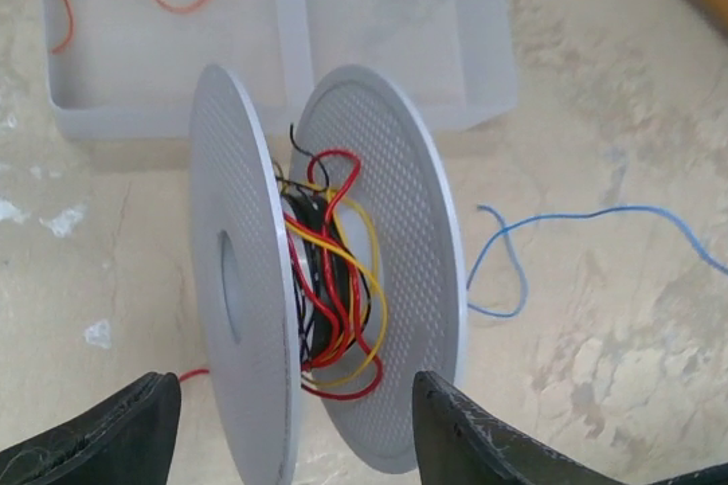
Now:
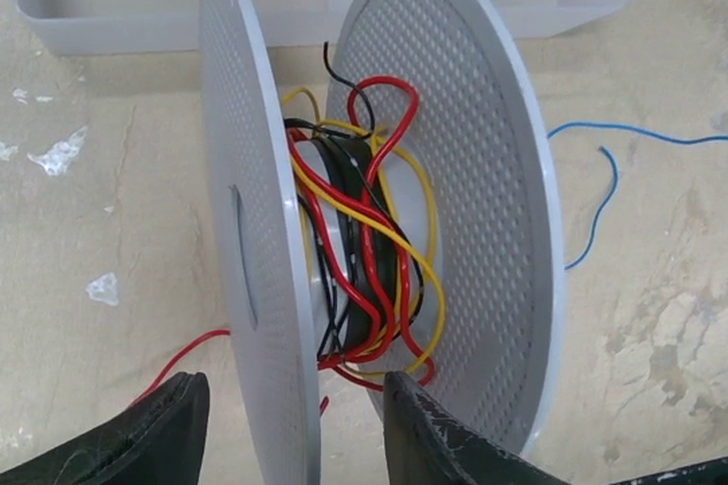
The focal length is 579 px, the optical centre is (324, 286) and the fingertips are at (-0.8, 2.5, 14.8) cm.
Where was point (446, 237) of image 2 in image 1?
[385, 264]
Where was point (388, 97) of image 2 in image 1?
[338, 165]
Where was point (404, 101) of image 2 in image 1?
[350, 166]
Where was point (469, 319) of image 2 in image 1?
[403, 327]
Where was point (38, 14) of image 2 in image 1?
[62, 105]
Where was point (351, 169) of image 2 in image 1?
[313, 212]
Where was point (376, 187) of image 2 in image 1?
[332, 225]
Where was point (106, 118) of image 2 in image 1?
[107, 191]
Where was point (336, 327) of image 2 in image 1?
[304, 332]
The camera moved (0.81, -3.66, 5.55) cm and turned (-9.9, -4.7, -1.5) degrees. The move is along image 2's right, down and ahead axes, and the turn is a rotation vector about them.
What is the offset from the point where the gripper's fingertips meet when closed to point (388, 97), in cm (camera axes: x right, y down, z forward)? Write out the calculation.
In image 1: (338, 165)
Lens distortion: small
Without the rotation = (338, 165) rotated by (9.9, 4.7, 1.5) degrees = (393, 56)
Disparity in y = 56 − 97 = -41 px
Pixels from centre = 56 − 286 = -230 px
Depth = (focal length × move down − pixels from centre × move ahead) ÷ disparity = (579 × (-3.66) − (-230) × 5.55) ÷ (-41) = (-2119.14 − (-1276.5)) ÷ (-41) = -842.64 ÷ (-41) = 20.6 cm
Right of the camera = (x − centre x) × depth ÷ focal length = (388 − 324) × 20.6 ÷ 579 = 2.3 cm
Down from the camera = (y − centre y) × depth ÷ focal length = (97 − 286) × 20.6 ÷ 579 = -6.7 cm
From the fingertips = (right, down, depth) − fingertips = (2.3, -6.7, 20.6) − (-0.8, 2.5, 14.8) = (3.1, -9.2, 5.8) cm
Between the fingers? no
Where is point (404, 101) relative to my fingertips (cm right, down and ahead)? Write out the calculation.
In image 1: (350, 166)
Lens distortion: small
Without the rotation = (350, 166) rotated by (9.9, 4.7, 1.5) degrees = (405, 57)
Disparity in y = 57 − 101 = -44 px
Pixels from centre = 57 − 286 = -229 px
Depth = (focal length × move down − pixels from centre × move ahead) ÷ disparity = (579 × (-3.66) − (-229) × 5.55) ÷ (-44) = (-2119.14 − (-1270.95)) ÷ (-44) = -848.19 ÷ (-44) = 19.3 cm
Right of the camera = (x − centre x) × depth ÷ focal length = (404 − 324) × 19.3 ÷ 579 = 2.7 cm
Down from the camera = (y − centre y) × depth ÷ focal length = (101 − 286) × 19.3 ÷ 579 = -6.2 cm
From the fingertips = (right, down, depth) − fingertips = (2.7, -6.2, 19.3) − (-0.8, 2.5, 14.8) = (3.5, -8.7, 4.5) cm
Between the fingers? no
